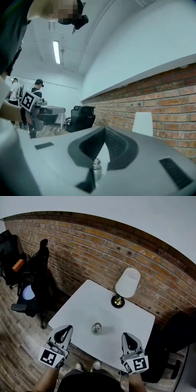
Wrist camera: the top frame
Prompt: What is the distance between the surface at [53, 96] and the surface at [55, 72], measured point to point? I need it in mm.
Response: 1438 mm.

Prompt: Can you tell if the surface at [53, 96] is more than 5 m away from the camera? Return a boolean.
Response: False

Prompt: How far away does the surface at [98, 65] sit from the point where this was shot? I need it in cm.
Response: 141.8 cm.

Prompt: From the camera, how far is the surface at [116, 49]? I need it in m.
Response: 0.754 m.

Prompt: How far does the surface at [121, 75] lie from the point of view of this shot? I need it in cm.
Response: 56.6 cm.

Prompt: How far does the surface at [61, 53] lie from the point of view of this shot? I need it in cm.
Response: 201.6 cm.

